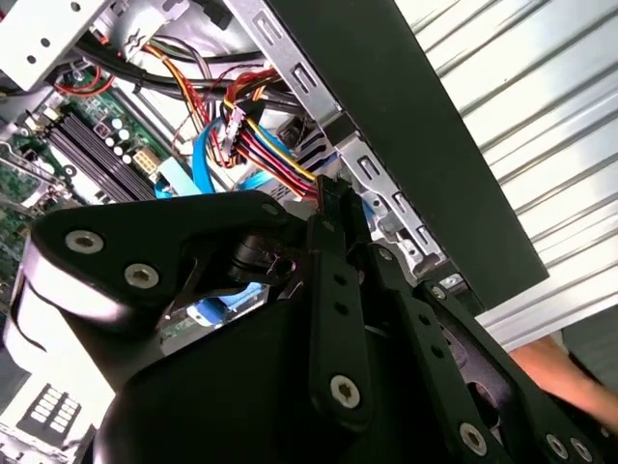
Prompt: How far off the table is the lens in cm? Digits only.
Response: 33.2

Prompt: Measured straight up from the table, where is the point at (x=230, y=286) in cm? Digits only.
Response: 24.1

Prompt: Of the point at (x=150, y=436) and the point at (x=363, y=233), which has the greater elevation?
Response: point at (x=150, y=436)

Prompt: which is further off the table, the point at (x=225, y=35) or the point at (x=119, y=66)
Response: point at (x=119, y=66)

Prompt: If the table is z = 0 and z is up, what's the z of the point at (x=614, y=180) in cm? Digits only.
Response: 0.0

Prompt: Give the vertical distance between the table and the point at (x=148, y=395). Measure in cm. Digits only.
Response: 29.3

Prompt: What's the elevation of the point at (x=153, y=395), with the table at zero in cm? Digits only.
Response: 29.3

